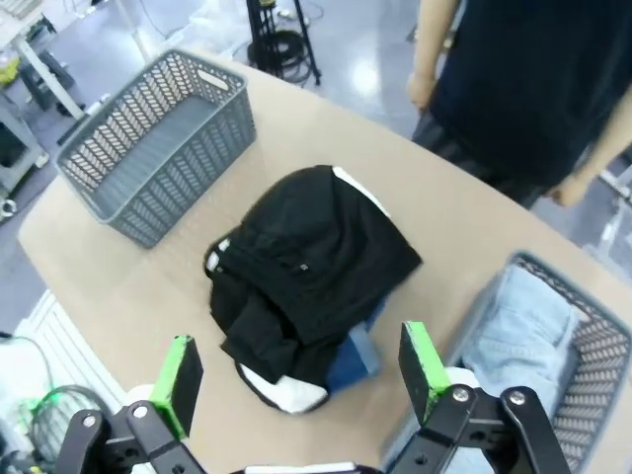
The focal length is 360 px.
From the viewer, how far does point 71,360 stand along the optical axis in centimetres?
62.1

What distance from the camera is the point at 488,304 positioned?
34.3 centimetres

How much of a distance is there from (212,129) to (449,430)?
19.97 inches

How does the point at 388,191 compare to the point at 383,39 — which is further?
the point at 383,39

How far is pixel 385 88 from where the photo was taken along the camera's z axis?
1776 mm

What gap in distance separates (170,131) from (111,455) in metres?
0.652

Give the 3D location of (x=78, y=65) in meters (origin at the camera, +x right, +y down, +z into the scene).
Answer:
(-1.927, -1.464, 2.194)

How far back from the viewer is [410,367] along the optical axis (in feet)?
0.398

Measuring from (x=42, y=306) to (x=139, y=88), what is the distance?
55.7 centimetres

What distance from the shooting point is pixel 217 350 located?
474mm

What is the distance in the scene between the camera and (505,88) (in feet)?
1.638

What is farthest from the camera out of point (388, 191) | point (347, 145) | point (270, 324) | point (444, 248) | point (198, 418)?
point (347, 145)

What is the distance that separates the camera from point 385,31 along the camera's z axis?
1984 mm

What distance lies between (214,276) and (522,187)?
64.6 cm

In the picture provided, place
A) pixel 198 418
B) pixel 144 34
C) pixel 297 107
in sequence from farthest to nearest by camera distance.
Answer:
pixel 144 34, pixel 297 107, pixel 198 418

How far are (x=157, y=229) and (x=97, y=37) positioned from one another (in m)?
3.053

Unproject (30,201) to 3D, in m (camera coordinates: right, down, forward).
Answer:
(-1.775, -0.270, 1.714)

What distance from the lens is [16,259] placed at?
1.574 m

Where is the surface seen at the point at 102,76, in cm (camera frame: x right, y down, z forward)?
(-154.7, -122.7, 207.2)

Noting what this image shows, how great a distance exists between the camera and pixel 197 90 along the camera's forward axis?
2.074 ft

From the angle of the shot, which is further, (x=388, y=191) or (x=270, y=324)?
(x=388, y=191)

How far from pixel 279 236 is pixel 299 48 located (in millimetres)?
1911
